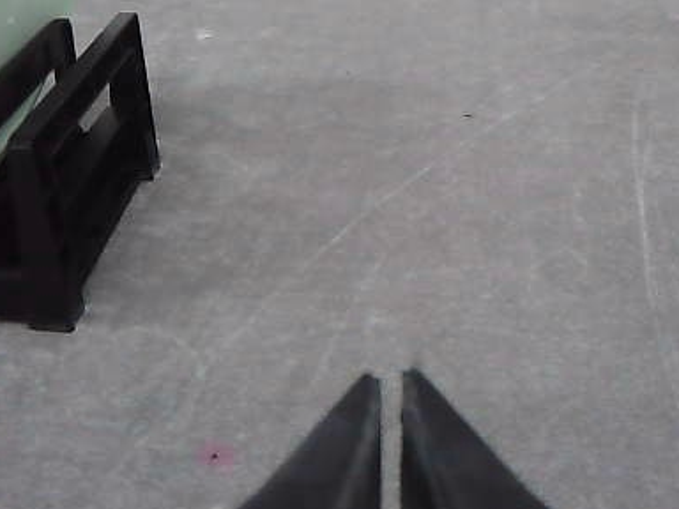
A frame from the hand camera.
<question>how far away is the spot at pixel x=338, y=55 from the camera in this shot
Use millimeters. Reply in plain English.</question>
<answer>From the viewpoint of this photo, the spot at pixel x=338, y=55 is 508 mm away.</answer>
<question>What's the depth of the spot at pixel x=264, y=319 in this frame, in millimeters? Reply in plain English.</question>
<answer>The spot at pixel x=264, y=319 lies at roughly 307 mm from the camera.</answer>
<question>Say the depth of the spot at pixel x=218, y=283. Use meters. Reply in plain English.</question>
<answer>The spot at pixel x=218, y=283 lies at roughly 0.324 m from the camera.</answer>
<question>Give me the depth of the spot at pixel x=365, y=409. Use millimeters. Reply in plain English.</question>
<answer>Looking through the camera, the spot at pixel x=365, y=409 is about 111 mm away.</answer>
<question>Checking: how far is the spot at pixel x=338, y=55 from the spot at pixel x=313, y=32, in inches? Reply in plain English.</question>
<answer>Measured point to point, the spot at pixel x=338, y=55 and the spot at pixel x=313, y=32 are 1.6 in apart.</answer>
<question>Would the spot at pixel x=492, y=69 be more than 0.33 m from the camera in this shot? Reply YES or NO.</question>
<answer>YES</answer>
